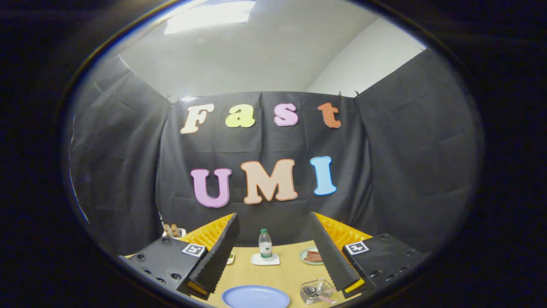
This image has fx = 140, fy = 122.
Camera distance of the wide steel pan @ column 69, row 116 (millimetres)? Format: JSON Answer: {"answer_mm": null}
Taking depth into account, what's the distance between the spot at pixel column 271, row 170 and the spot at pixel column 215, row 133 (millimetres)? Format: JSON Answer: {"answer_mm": 604}
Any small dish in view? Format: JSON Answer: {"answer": true}
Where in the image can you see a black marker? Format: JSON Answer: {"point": null}
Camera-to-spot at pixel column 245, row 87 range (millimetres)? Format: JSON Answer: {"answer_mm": 2220}
